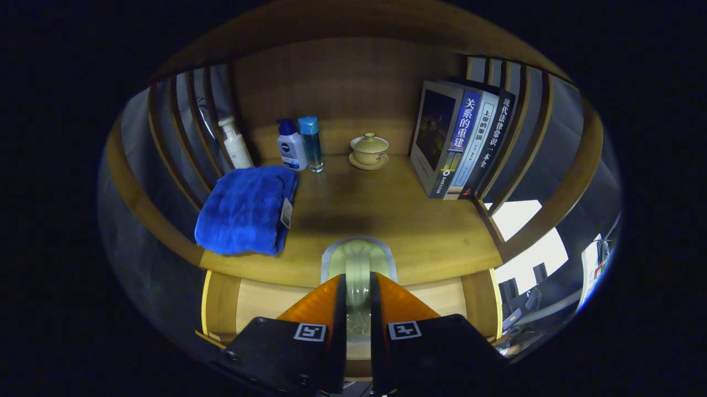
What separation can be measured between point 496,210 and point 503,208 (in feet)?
1.273

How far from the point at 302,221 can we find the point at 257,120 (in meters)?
0.336

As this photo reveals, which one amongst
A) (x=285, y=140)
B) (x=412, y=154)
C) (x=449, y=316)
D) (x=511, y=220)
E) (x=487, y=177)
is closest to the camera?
(x=449, y=316)

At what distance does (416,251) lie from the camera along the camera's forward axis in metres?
0.270

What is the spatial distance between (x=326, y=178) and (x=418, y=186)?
0.674ft

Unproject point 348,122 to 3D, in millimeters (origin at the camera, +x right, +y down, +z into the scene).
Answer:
(-24, -236, 400)

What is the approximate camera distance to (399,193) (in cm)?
36.6

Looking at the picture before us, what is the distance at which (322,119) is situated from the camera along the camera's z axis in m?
0.391

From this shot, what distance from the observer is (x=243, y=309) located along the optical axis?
0.278 metres

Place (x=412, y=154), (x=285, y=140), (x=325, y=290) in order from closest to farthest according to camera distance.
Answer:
(x=325, y=290)
(x=285, y=140)
(x=412, y=154)

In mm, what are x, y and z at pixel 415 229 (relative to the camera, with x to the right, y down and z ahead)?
(99, 46, 301)

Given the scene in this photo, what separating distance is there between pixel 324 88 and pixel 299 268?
0.419m

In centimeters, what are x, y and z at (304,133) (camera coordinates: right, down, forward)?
(-10.8, -16.7, 32.8)

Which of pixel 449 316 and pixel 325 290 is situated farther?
pixel 325 290

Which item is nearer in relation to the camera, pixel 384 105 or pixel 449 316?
pixel 449 316

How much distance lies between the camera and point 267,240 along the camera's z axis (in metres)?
0.231

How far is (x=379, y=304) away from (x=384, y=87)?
443 millimetres

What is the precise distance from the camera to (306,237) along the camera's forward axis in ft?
0.947

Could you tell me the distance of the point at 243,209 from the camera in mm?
253

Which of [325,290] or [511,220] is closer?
[325,290]

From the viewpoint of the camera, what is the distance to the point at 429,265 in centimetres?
25.0

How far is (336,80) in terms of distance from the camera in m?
0.305

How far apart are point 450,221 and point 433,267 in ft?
0.374
